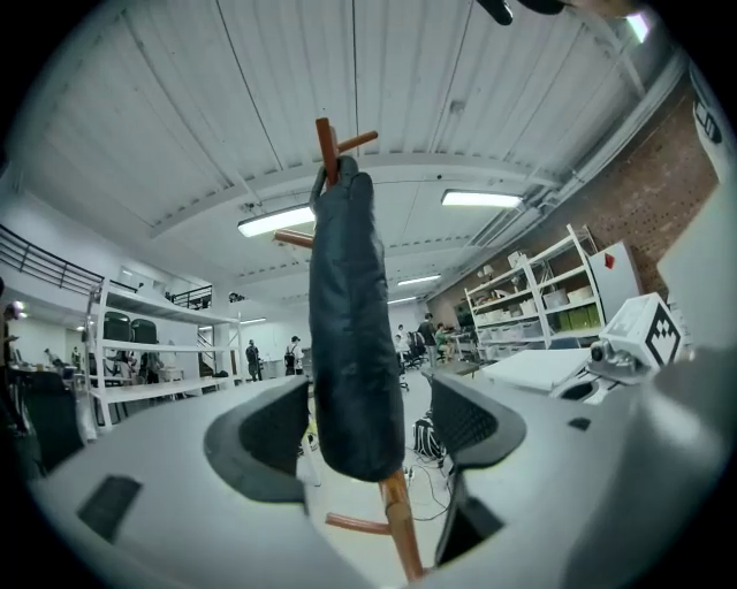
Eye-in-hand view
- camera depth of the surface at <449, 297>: 5.25 m
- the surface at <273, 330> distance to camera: 4.72 m
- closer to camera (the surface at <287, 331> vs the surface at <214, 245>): The surface at <214, 245>
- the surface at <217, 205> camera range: 1.20 m
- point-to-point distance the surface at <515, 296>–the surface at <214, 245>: 4.84 m
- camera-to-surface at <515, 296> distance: 2.58 m
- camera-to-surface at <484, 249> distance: 3.88 m
